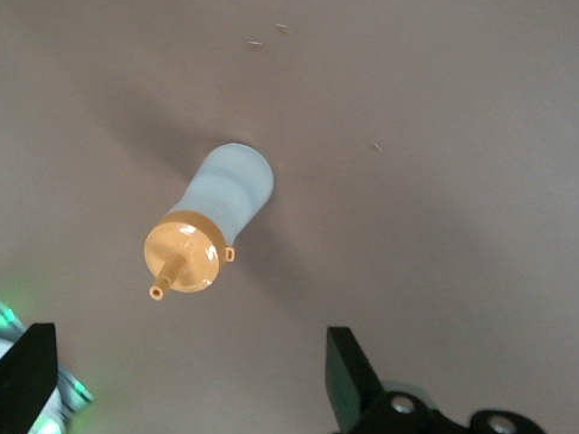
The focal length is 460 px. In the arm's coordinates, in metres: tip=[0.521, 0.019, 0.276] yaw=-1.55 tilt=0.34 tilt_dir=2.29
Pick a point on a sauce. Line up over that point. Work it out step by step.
Sauce: pixel (211, 219)
Spot straight below the gripper: (289, 136)
Error right in the picture ≈ -0.028 m
Error up in the picture ≈ -0.012 m
Picture right, in the arm's axes = (cos(yaw), sin(yaw)) = (cos(-1.55), sin(-1.55)) = (0.021, -1.000)
Picture up, in the arm's axes = (-sin(yaw), cos(yaw)) = (1.000, 0.021)
Move = error right × picture right + error up × picture up = -0.028 × (0.021, -1.000) + (-0.012) × (1.000, 0.021) = (-0.013, 0.028) m
New position = tip + move = (0.521, 0.019) + (-0.013, 0.028) = (0.508, 0.047) m
Distance to move = √((-0.013)² + 0.028²) = 0.031 m
Lined up already (within 0.02 m)? 0.031 ≥ 0.02, so no
